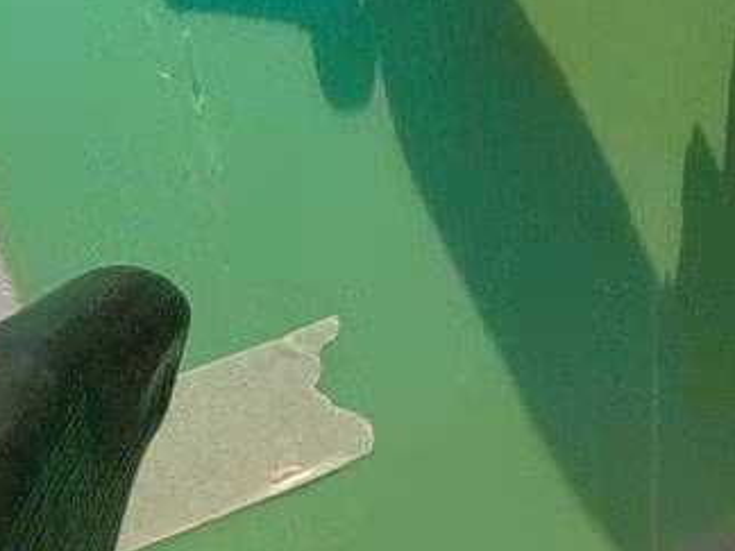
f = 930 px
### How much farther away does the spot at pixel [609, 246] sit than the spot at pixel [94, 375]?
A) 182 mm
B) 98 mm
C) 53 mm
A)

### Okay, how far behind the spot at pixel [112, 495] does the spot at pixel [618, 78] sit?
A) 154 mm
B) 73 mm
A)

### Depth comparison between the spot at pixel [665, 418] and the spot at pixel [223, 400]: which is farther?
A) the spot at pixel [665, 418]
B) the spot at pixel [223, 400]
A)

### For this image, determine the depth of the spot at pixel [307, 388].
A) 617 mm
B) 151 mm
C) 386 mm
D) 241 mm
D)

